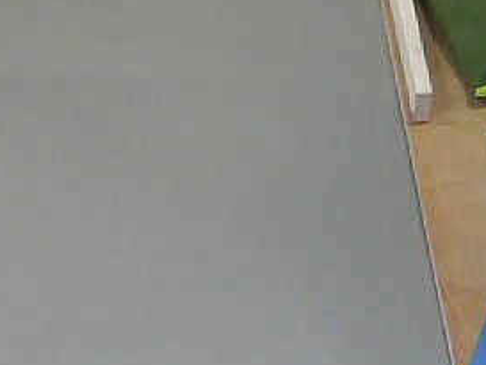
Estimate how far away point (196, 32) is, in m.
1.94
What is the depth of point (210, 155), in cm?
174.2
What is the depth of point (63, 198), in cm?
166.2
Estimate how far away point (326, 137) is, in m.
1.76
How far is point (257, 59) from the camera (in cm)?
189.5
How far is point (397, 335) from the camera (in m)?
1.46
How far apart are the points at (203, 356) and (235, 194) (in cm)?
35.3
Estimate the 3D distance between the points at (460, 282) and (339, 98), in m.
0.51
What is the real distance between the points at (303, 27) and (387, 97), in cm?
29.8
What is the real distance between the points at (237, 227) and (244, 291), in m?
0.14
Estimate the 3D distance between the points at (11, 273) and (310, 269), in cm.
53.0
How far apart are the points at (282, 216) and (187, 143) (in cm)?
27.3
